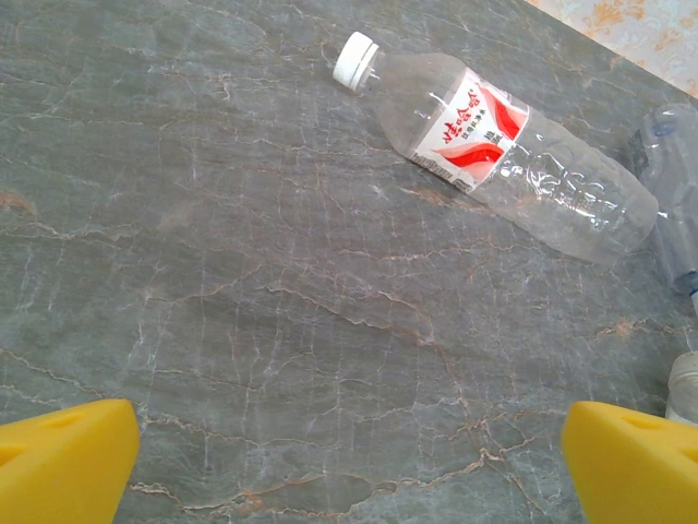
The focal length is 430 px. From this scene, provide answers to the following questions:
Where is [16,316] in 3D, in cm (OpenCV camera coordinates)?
(-14.5, 2.4, 18.8)

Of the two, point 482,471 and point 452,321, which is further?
point 452,321

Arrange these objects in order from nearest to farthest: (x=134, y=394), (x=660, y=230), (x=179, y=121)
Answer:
(x=134, y=394), (x=179, y=121), (x=660, y=230)

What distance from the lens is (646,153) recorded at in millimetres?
359

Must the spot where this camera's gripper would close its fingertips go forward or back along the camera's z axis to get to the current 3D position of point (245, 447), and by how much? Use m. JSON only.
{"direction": "forward", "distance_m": 0.102}

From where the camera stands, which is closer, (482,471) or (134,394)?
(134,394)

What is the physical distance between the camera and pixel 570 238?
0.28m

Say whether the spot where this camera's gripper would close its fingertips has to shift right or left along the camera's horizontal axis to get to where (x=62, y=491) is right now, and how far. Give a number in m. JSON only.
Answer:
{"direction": "left", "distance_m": 0.048}

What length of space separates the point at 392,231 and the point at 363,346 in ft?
0.26

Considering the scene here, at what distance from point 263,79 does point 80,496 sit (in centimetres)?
27.2

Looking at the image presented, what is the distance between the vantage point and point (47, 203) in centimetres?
21.2

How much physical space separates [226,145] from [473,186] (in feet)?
0.52

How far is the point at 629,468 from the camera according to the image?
7.4 cm

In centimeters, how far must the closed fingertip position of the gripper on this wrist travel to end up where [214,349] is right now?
13.2

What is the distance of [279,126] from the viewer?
0.28m

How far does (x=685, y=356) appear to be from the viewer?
272 millimetres

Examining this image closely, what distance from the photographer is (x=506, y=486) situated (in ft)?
0.74

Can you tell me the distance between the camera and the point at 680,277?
31.5cm

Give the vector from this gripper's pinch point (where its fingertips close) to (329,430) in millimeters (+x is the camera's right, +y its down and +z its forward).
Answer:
(-8, 48, 117)

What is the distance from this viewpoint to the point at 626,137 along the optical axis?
15.98 inches

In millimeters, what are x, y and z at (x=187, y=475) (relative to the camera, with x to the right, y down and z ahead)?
(-68, 92, 184)

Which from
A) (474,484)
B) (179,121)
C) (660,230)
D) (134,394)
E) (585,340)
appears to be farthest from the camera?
(660,230)

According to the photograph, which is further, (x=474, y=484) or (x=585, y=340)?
(x=585, y=340)

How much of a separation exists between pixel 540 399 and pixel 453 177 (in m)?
0.15

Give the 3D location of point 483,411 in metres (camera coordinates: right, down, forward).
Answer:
(0.079, 0.083, 0.241)

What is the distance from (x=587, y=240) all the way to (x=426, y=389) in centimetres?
14.6
